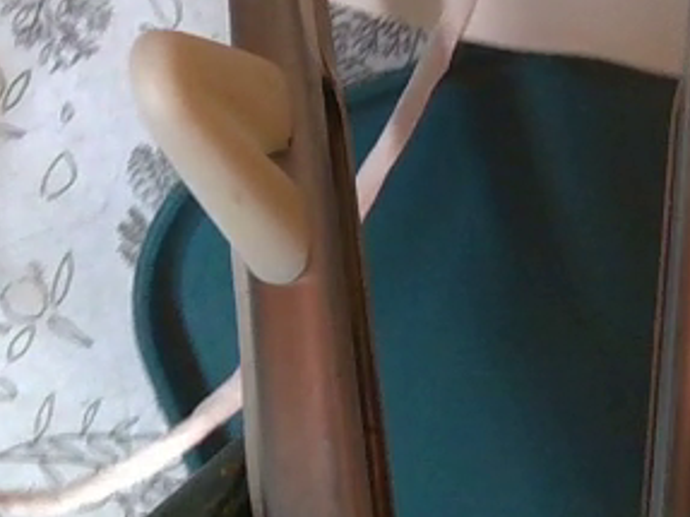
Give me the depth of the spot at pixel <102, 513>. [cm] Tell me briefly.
Maybe 20.1 centimeters.

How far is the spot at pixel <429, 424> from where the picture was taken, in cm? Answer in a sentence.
I'd say 21.2 centimeters.

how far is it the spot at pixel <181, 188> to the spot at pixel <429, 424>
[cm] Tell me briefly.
Estimated: 7.7 centimeters.

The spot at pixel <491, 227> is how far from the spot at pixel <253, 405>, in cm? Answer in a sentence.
They're about 13.3 centimeters apart.

